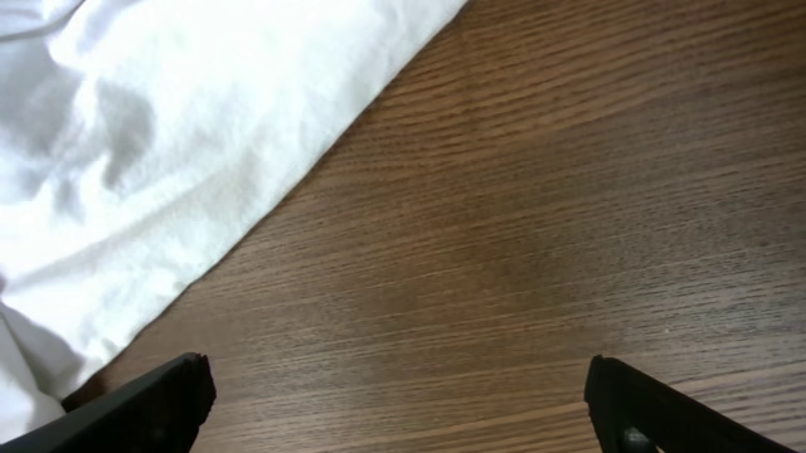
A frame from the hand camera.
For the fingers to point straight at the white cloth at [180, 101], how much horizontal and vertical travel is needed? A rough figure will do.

left 0.09 m / up 0.05 m

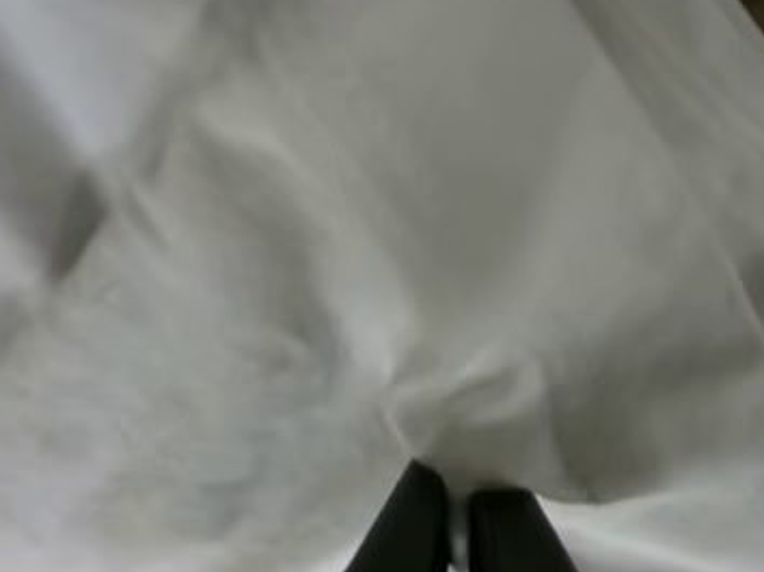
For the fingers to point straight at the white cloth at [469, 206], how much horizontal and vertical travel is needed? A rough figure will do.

right 0.00 m / up 0.04 m

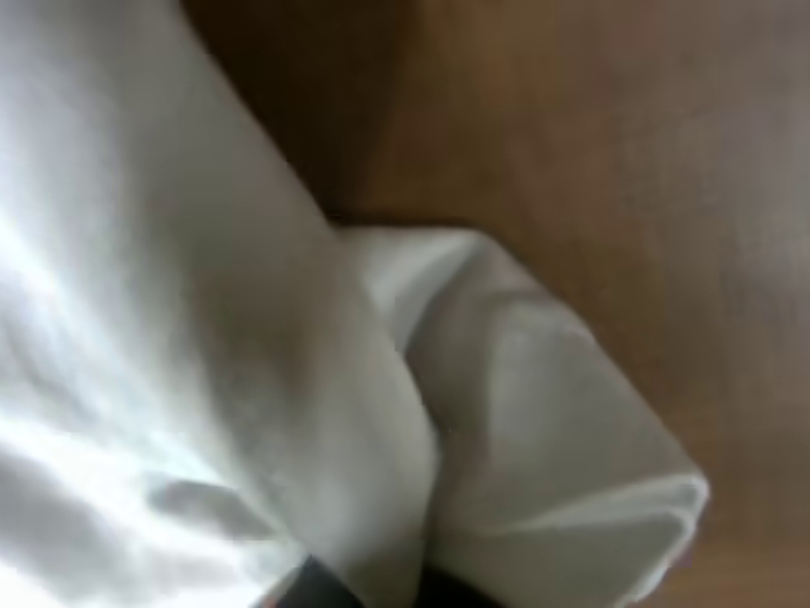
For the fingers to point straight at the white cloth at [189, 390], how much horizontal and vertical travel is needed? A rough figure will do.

left 0.03 m / up 0.03 m

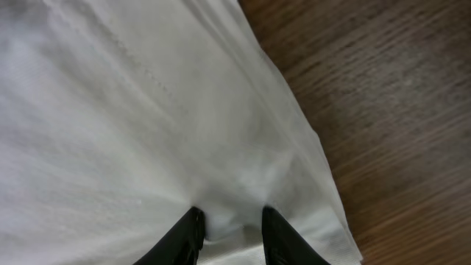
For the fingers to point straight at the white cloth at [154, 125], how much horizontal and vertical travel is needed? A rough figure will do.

left 0.03 m / up 0.04 m

